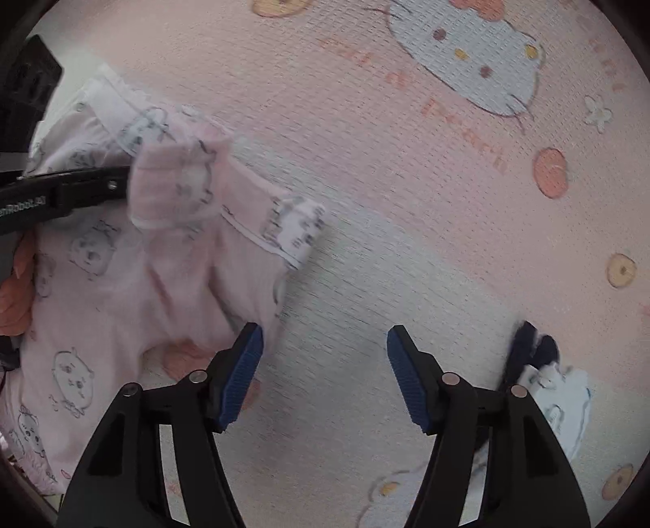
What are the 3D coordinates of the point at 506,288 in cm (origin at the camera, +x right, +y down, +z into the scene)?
(15.9, 1.6, 17.6)

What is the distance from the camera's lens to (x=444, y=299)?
0.548 ft

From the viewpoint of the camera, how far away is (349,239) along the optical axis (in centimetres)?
15.8

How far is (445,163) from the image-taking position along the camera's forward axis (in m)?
0.16

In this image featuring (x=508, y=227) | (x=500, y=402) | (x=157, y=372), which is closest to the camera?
(x=500, y=402)

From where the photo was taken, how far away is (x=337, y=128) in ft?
0.49

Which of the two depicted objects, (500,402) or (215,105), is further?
(215,105)

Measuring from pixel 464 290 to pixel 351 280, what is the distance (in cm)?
9.1

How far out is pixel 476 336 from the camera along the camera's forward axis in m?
0.17

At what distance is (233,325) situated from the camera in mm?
135

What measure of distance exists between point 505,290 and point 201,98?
291mm

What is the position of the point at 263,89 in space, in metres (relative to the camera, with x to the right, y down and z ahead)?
(-0.044, -0.130, 0.142)

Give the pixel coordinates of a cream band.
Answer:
(365, 284)

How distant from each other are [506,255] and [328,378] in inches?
7.00

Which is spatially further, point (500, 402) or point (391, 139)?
point (391, 139)

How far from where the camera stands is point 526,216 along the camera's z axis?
6.88 inches

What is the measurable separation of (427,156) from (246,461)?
0.26 metres

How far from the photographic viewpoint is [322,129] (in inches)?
5.91
